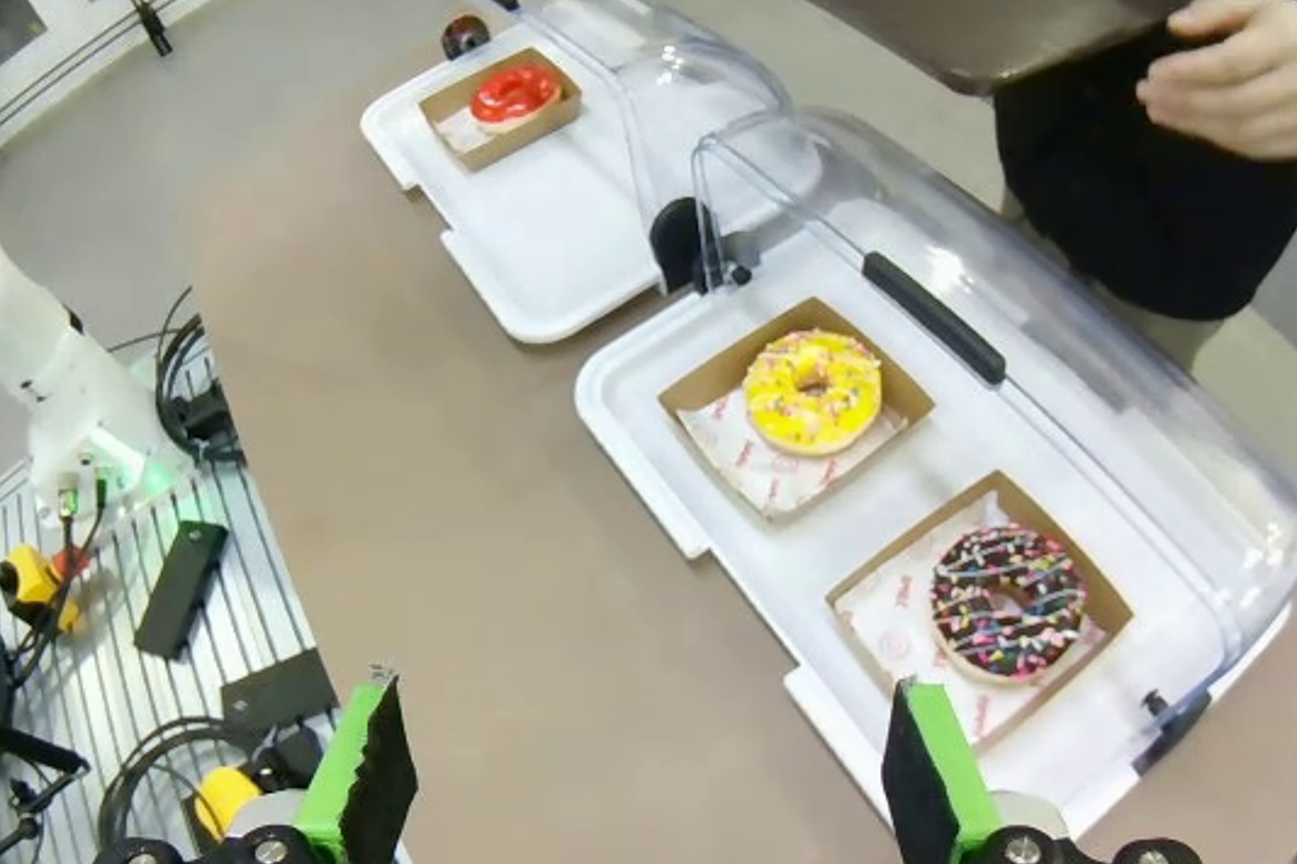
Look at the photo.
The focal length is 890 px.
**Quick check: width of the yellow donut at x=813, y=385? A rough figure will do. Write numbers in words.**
Nine centimetres

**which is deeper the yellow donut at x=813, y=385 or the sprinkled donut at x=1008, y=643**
The yellow donut

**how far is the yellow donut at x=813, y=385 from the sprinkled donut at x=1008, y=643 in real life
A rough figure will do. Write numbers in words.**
Twenty-two centimetres

